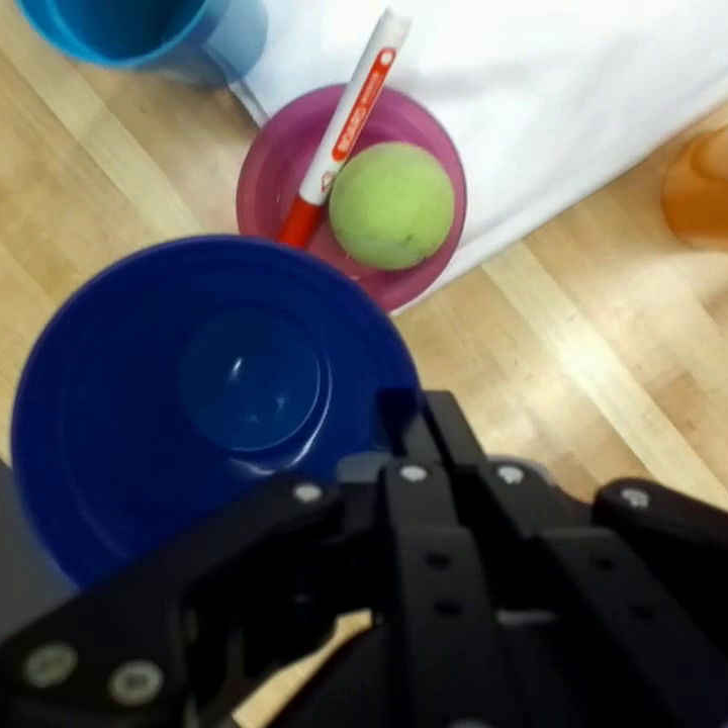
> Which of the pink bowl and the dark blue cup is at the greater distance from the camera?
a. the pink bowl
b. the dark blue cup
a
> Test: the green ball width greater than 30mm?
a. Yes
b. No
a
